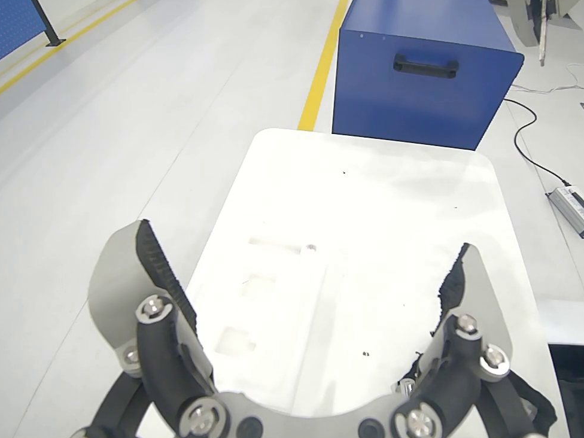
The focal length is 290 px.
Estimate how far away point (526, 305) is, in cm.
47.8
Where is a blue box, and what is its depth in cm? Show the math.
Pixel: (428, 64)
Opposite edges: (338, 48), (518, 70)
Size in pixels = sqrt((518 - 338)^2 + (70 - 48)^2) = 181 px
Real size ≈ 40.5 cm
Depth = focal length * real size / size in pixels = 290 * 40.5 / 181 = 64.9 cm
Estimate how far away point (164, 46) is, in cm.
239.7
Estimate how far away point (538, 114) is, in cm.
192.4
